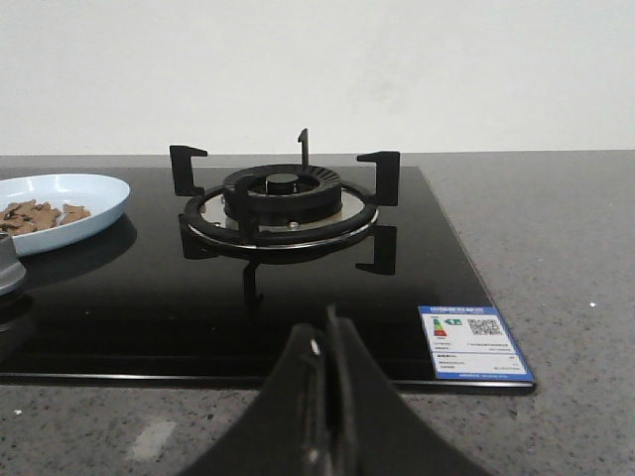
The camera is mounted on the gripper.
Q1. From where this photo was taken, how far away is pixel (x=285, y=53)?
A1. 0.674 meters

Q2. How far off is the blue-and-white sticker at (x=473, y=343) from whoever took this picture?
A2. 0.262 meters

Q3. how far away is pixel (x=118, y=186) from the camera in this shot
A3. 0.487 meters

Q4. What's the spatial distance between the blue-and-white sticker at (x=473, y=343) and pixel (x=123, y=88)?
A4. 0.625 meters

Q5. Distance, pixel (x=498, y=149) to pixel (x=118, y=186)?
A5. 0.521 meters

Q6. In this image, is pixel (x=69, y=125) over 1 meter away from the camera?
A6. no

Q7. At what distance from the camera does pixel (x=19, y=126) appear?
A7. 0.733 meters

